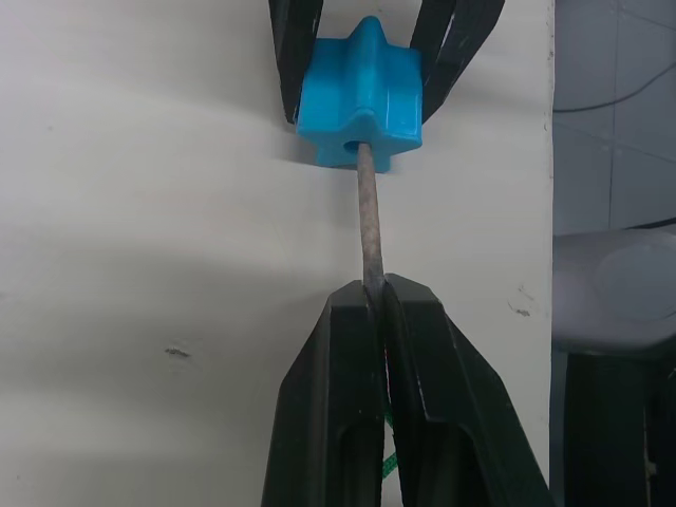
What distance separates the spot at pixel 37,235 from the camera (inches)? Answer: Roughly 4 inches.
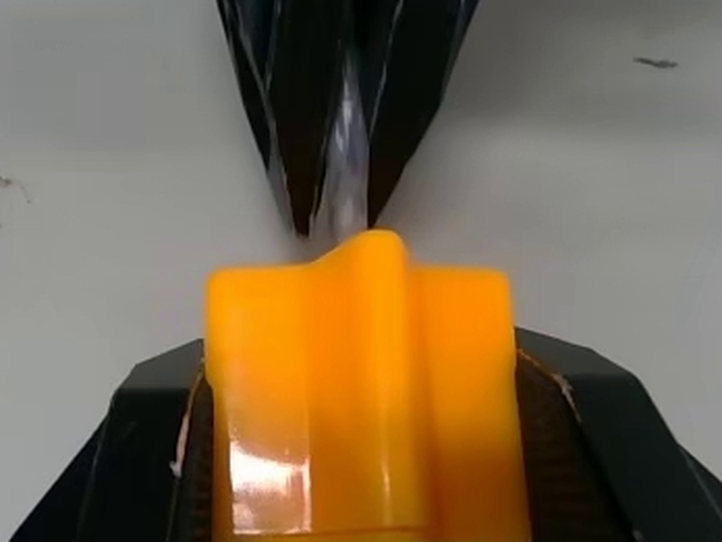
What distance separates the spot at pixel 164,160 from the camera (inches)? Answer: Roughly 4 inches.
